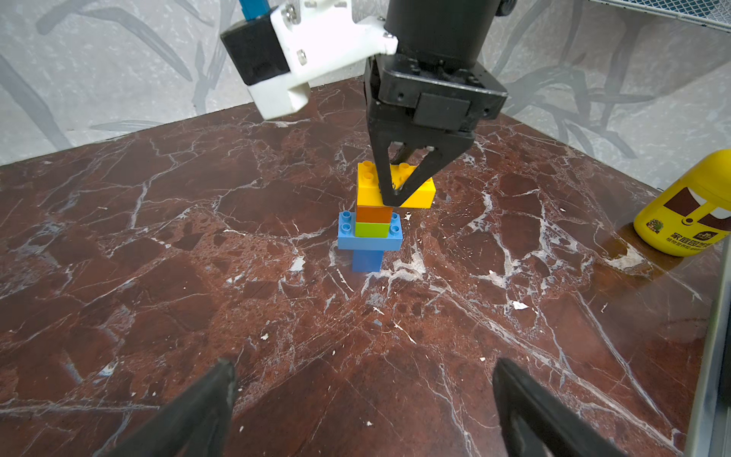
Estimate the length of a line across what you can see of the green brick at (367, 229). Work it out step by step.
Physical size: about 3.2 cm
Edge pixels: (355, 229), (388, 230)
Size in the image = sqrt((388 - 355)^2 + (230 - 229)^2) = 33 px
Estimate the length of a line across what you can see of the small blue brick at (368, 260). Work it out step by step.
Physical size: about 3.2 cm
Edge pixels: (352, 260), (382, 261)
Size in the image = sqrt((382 - 352)^2 + (261 - 260)^2) = 30 px
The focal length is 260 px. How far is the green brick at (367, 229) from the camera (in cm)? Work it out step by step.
Distance from the camera = focal length * physical size / size in the image = 260 * 3.2 / 33 = 25.2 cm
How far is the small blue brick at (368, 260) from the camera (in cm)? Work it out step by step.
Distance from the camera = focal length * physical size / size in the image = 260 * 3.2 / 30 = 27.7 cm
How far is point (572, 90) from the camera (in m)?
0.546
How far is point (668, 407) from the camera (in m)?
0.229
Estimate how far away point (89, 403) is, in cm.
19.6
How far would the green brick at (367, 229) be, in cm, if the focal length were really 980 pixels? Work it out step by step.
Distance from the camera = focal length * physical size / size in the image = 980 * 3.2 / 33 = 95.0 cm
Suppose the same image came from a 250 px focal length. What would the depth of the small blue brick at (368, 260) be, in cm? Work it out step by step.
Distance from the camera = focal length * physical size / size in the image = 250 * 3.2 / 30 = 26.7 cm
